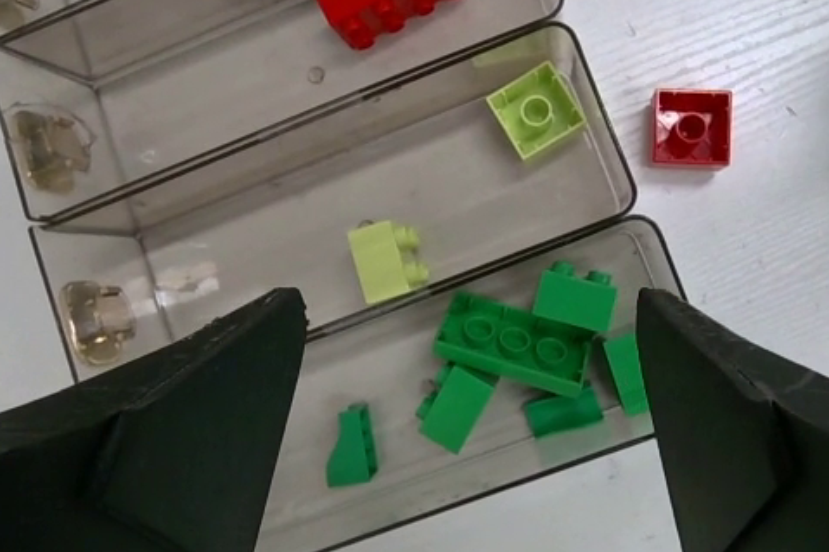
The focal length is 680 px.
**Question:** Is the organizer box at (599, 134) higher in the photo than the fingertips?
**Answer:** Yes.

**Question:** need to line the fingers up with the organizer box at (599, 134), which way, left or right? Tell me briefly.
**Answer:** Hmm, right.

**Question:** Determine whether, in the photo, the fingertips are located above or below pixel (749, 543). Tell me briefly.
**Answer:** In the photo, the fingertips are above pixel (749, 543).

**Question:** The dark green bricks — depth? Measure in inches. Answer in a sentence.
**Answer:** It's about 11.5 in away.

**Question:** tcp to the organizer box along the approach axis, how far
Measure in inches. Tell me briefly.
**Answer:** 5.7 in from the fingertips.

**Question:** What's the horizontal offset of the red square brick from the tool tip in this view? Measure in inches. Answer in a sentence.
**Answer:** My estimate is 3.6 in right.

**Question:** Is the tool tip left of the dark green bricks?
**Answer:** Yes.

